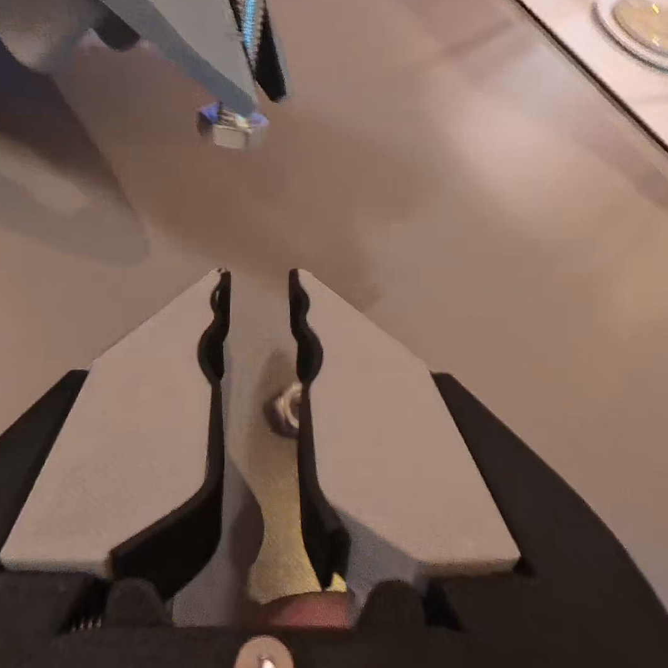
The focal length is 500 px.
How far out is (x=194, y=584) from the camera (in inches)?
5.71

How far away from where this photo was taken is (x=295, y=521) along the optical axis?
163mm

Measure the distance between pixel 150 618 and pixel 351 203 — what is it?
0.662 feet

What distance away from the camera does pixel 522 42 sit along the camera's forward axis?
346mm

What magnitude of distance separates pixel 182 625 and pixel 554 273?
21.7 centimetres

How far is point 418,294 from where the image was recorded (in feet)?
0.730

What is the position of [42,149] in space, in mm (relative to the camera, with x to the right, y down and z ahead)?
(-120, -75, 187)

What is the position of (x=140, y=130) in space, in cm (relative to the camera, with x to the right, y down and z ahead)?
(-8.7, -9.0, 20.9)

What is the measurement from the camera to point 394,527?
0.070 m

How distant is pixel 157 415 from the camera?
0.267 ft

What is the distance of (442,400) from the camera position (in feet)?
0.304

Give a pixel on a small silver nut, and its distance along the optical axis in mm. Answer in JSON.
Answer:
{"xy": [282, 415], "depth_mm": 177}

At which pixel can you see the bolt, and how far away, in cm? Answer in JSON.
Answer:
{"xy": [245, 14], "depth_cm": 11.5}

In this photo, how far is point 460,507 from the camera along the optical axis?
7.4 centimetres
